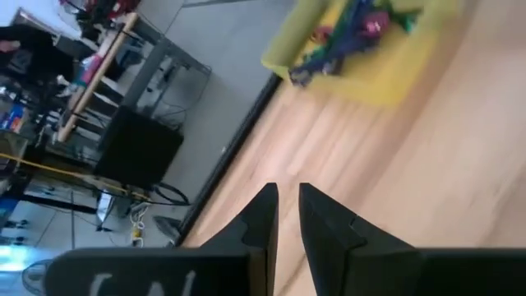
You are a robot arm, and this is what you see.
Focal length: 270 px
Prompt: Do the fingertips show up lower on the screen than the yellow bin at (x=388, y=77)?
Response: Yes.

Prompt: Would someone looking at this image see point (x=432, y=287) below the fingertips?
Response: Yes.

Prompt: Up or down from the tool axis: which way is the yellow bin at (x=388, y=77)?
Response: The gripper should go up.

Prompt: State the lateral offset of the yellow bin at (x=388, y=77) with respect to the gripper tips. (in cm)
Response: Looks like 13.2 cm to the right.

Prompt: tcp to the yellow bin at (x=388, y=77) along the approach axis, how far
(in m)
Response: About 0.221 m.

